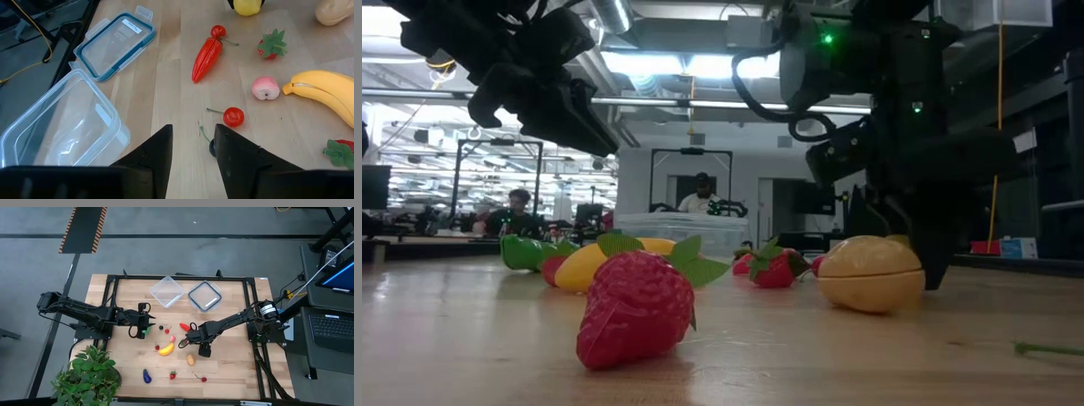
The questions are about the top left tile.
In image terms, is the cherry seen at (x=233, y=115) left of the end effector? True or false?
False.
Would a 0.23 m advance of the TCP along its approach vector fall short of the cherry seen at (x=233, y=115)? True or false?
False.
